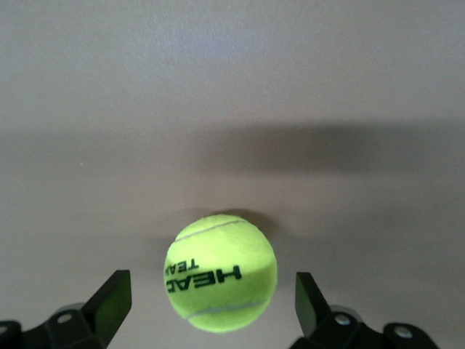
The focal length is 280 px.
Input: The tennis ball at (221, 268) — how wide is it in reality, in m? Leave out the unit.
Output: 0.062
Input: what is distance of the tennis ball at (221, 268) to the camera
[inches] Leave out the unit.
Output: 5.6
